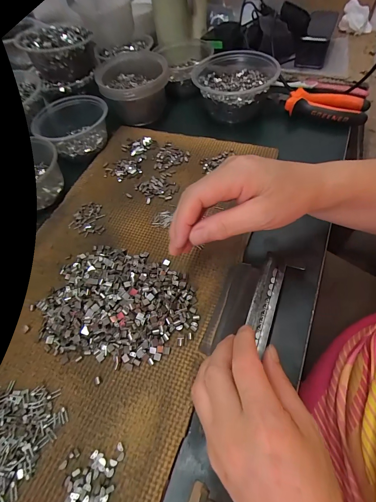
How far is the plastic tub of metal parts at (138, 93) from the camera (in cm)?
46.7
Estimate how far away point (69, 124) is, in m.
0.413
